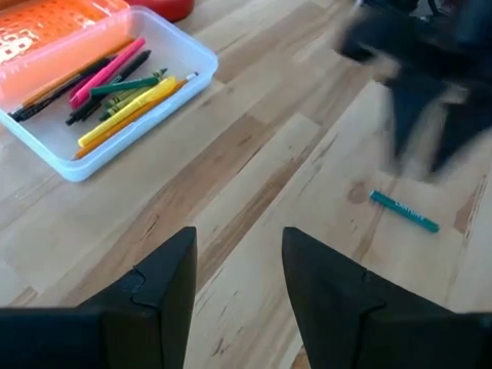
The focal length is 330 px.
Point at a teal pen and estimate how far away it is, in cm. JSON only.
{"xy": [404, 210], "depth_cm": 34.4}
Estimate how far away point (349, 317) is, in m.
0.064
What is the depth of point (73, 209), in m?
0.287
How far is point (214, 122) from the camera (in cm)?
37.1
